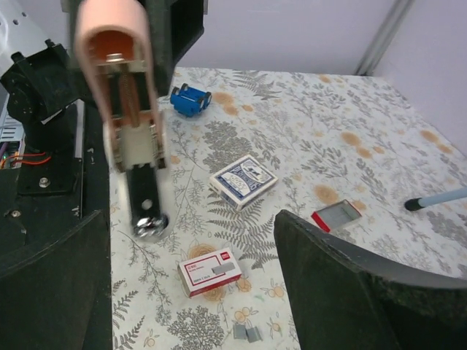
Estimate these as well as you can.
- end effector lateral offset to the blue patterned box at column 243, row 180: 7.8 cm right.
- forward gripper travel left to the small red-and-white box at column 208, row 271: 7.1 cm.
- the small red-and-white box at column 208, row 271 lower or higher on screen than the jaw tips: Lower.
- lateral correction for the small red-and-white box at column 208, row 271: 2.1 cm right.
